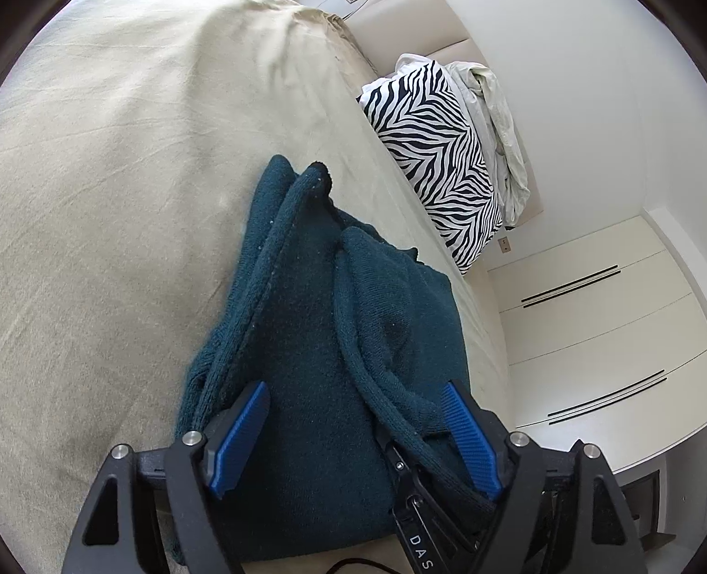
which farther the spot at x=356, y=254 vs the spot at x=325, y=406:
The spot at x=356, y=254.
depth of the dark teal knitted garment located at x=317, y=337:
140 mm.
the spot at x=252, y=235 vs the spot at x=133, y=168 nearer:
The spot at x=133, y=168.
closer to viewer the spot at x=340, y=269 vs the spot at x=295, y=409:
The spot at x=295, y=409.
